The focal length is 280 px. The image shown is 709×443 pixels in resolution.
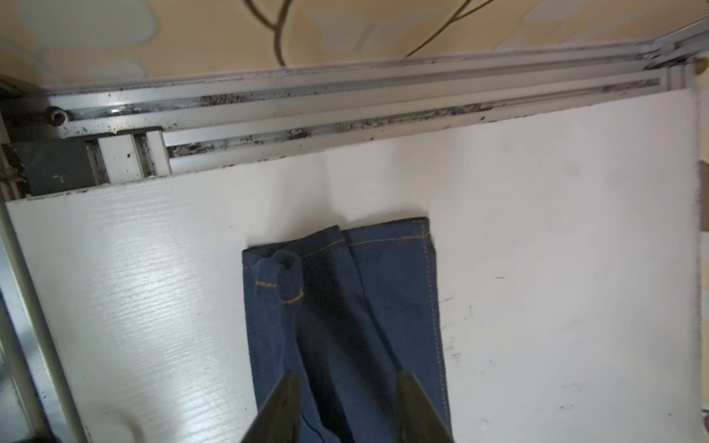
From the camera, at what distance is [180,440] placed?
0.201 m

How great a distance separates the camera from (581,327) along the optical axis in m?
0.329

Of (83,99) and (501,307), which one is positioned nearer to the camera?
(83,99)

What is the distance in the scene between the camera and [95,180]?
193 millimetres

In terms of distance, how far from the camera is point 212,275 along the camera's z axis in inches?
7.99

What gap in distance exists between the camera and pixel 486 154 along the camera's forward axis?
27.4 centimetres

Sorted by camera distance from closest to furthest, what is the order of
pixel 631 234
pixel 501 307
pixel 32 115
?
pixel 32 115 < pixel 501 307 < pixel 631 234

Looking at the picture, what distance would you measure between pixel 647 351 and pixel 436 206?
373mm

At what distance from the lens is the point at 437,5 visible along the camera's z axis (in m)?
0.209

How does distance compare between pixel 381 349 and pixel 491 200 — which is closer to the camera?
pixel 381 349

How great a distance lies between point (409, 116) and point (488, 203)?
0.364 feet

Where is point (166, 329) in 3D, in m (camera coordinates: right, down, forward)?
(-0.135, 0.072, 0.195)

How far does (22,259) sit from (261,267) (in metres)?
0.143

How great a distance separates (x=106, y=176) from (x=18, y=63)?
73 mm

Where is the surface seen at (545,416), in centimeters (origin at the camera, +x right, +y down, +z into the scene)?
(22.0, 21.0, 31.9)

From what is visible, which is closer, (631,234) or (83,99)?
(83,99)

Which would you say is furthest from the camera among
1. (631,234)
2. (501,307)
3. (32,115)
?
(631,234)

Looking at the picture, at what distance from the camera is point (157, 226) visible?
0.191 m

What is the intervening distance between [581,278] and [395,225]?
0.246m

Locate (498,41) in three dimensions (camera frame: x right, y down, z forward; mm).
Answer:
(148, -173, 295)

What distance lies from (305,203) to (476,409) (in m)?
0.265

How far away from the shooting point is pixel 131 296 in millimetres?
188

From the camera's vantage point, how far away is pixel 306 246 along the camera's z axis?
0.712ft
